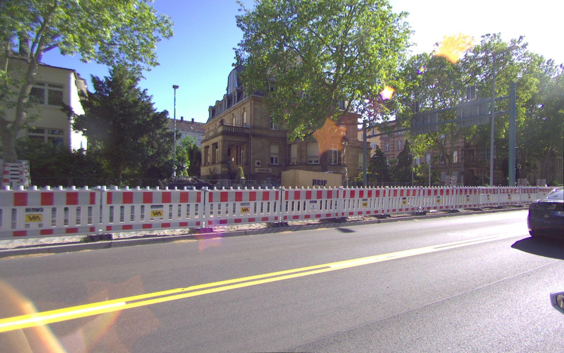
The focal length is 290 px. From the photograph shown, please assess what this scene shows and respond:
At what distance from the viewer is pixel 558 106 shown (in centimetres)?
4336

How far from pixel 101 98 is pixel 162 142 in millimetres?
5141

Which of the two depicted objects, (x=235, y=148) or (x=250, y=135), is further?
(x=235, y=148)

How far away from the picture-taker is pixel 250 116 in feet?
110

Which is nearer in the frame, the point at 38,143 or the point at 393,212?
the point at 393,212

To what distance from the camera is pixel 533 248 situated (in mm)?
6482

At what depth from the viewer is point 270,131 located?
3448cm

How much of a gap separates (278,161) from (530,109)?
40.8 m

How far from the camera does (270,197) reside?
26.8ft

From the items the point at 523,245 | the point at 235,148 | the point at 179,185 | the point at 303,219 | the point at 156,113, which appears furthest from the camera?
the point at 235,148

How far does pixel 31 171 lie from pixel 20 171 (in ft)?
15.8

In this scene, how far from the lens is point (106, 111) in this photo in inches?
779

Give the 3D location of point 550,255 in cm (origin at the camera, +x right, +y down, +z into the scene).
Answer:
(537, 150, 584)

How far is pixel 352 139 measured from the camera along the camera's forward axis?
41180 mm

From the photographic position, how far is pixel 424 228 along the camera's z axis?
8.65m

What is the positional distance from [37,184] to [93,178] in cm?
312

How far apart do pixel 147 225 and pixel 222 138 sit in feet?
85.7

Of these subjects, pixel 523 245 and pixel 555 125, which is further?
pixel 555 125

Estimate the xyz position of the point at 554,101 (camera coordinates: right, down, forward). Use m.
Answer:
(40.71, -11.10, 43.53)

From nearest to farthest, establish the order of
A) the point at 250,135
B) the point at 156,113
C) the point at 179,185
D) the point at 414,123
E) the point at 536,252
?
the point at 536,252 < the point at 179,185 < the point at 156,113 < the point at 414,123 < the point at 250,135

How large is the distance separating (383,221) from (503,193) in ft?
33.4

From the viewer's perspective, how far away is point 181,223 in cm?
704

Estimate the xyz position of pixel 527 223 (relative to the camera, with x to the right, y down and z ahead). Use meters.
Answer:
(5.91, 1.05, 7.03)
